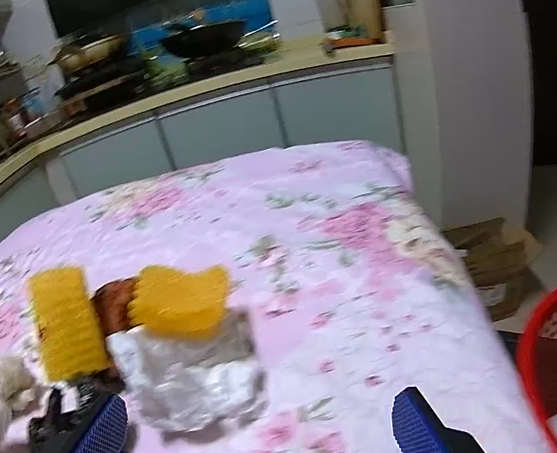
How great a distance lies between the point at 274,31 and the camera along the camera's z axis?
1.528 m

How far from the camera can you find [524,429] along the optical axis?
15.3 cm

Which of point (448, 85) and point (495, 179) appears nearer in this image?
point (448, 85)

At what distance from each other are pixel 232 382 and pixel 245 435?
0.032m

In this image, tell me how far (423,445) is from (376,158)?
0.472 meters

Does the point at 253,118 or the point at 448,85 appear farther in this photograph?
the point at 253,118

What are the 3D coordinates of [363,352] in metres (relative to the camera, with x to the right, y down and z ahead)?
(0.053, 0.076, 0.226)

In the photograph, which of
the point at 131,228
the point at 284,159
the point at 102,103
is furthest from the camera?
the point at 102,103

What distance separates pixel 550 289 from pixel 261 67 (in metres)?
1.188

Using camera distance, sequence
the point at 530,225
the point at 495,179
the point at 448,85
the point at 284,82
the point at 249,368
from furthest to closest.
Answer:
the point at 530,225 → the point at 284,82 → the point at 495,179 → the point at 448,85 → the point at 249,368

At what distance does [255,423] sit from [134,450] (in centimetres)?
7.9

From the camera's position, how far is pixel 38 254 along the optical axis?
48.1cm

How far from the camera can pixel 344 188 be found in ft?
1.451

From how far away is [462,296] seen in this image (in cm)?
25.4

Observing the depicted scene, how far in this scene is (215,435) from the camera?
197 mm

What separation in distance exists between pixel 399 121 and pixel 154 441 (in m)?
1.198

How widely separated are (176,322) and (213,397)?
4.7 centimetres

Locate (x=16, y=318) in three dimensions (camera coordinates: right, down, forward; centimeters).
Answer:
(-29.6, 9.2, 35.8)

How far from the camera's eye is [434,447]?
0.078 m

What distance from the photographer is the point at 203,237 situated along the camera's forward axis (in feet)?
1.327

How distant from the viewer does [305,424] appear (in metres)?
0.188

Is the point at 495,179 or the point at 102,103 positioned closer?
the point at 495,179

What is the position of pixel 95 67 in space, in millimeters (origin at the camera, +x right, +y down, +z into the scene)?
(-646, -608, 1226)
